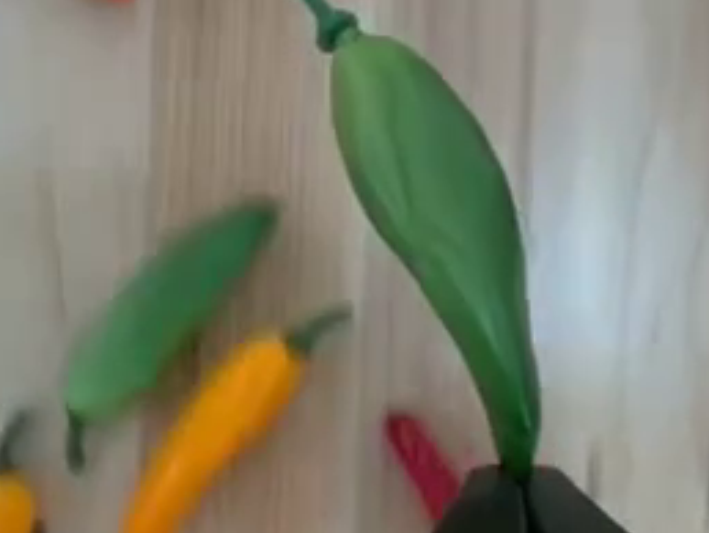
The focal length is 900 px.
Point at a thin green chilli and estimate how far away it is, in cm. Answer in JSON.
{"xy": [441, 185], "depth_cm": 10.8}
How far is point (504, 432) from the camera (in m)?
0.105
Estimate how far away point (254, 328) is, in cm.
18.1
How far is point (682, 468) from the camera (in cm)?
19.1
